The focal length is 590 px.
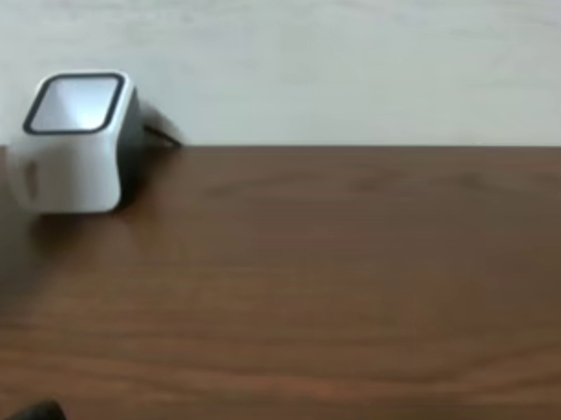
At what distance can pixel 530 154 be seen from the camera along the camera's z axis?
564 mm

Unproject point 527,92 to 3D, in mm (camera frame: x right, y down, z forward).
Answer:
(241, -116, 556)

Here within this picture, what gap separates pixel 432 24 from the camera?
0.542 m

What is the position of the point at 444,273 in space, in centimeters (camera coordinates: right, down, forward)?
(11.5, 4.4, 40.2)

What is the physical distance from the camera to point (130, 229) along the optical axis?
49.5 cm

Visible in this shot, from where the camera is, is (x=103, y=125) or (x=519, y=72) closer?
(x=103, y=125)

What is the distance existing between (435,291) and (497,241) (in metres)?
0.081

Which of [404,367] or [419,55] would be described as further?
[419,55]

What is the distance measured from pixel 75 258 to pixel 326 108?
27.4cm

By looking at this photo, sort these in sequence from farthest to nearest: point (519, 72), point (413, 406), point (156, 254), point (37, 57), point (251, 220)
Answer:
point (37, 57), point (519, 72), point (251, 220), point (156, 254), point (413, 406)

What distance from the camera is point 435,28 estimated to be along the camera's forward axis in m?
0.543

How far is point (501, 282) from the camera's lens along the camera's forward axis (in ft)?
1.264

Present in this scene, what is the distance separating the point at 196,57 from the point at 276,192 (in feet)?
0.539

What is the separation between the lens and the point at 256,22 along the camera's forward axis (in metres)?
0.566

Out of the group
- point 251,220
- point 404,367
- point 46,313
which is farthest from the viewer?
point 251,220

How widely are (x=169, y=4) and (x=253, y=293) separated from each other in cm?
30.7

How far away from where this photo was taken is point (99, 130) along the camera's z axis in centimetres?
50.3

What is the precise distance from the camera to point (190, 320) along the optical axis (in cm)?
38.4

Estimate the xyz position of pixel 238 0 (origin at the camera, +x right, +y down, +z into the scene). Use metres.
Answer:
(-0.036, -0.191, 0.560)

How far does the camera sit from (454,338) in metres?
0.342

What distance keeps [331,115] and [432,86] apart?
4.07 inches

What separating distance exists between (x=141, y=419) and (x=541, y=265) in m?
0.278

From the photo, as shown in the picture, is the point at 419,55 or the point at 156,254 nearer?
the point at 156,254
